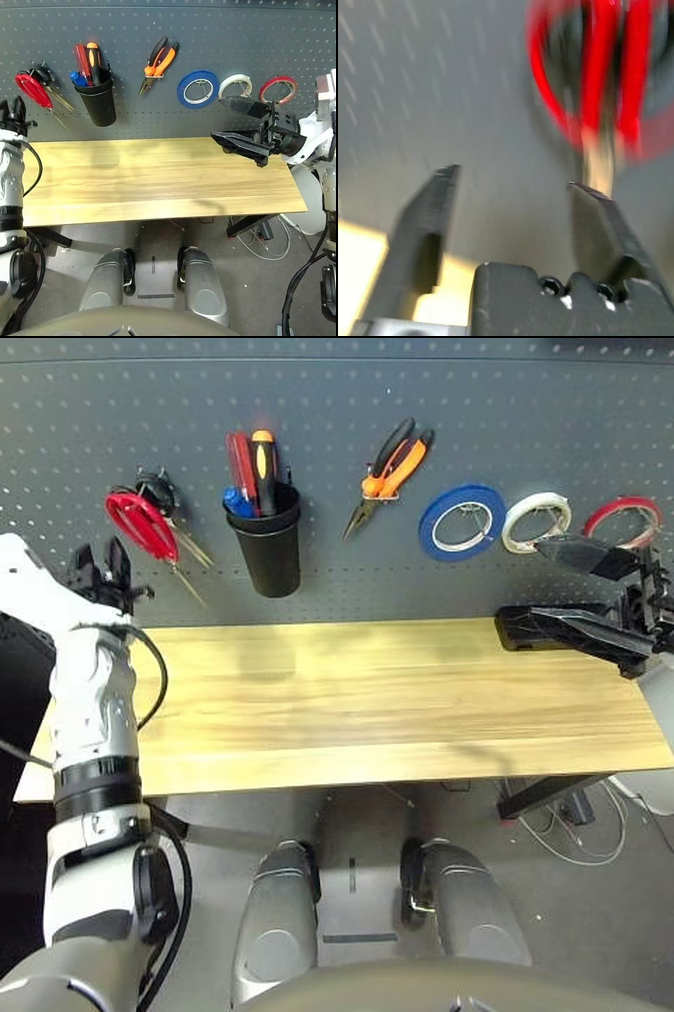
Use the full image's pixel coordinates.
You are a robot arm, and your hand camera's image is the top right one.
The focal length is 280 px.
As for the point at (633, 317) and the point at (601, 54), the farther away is the point at (601, 54).
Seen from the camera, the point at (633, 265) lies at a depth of 9.1 cm.
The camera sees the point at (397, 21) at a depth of 17.9 cm.
